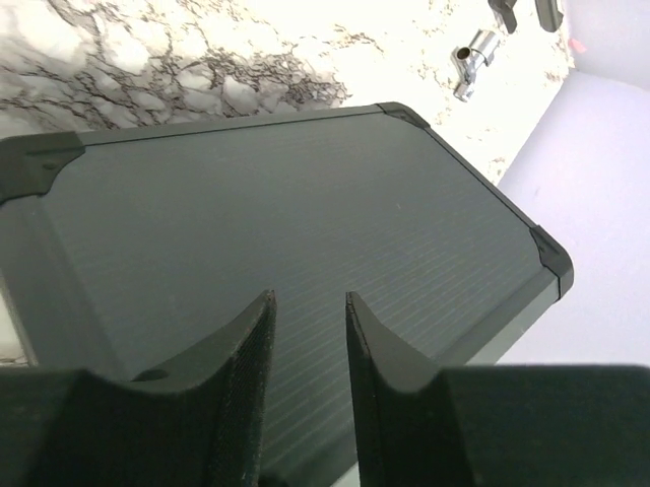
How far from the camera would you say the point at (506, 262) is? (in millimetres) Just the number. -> 261
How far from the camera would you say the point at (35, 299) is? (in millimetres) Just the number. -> 142
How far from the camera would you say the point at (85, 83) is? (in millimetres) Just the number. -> 249
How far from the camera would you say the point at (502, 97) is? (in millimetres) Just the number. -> 669
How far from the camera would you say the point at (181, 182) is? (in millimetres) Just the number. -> 204
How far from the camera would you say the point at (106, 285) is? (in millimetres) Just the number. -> 154
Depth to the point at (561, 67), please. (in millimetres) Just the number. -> 774
